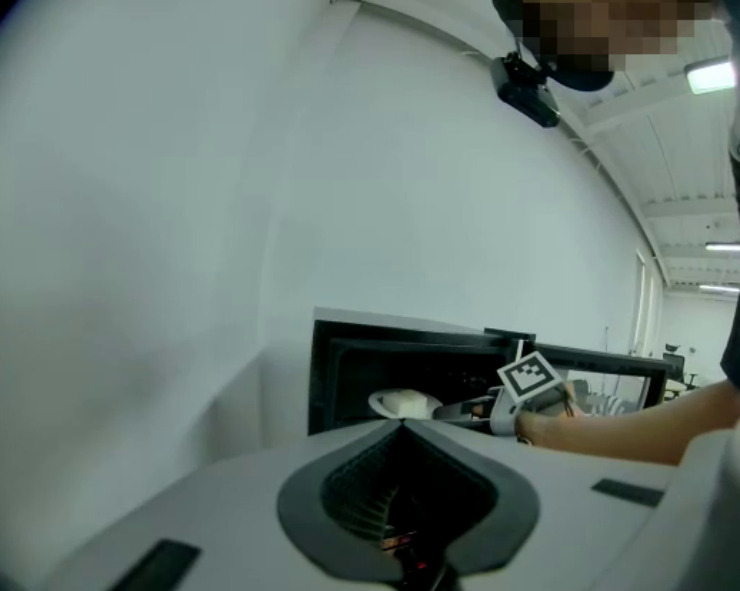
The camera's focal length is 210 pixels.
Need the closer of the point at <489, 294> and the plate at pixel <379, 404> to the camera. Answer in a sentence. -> In the comparison between the point at <489, 294> and the plate at pixel <379, 404>, the closer to the camera is the plate at pixel <379, 404>.
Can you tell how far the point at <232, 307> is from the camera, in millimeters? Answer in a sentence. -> The range from the camera to the point at <232, 307> is 655 millimeters.
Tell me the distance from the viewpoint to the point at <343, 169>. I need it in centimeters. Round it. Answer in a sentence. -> The depth of the point at <343, 169> is 75 centimeters.
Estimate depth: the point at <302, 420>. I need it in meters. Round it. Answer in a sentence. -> The point at <302, 420> is at a depth of 0.72 meters.
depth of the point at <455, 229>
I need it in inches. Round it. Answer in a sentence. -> Seen from the camera, the point at <455, 229> lies at a depth of 34 inches.
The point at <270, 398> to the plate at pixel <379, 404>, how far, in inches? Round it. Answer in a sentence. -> The point at <270, 398> and the plate at pixel <379, 404> are 20 inches apart.
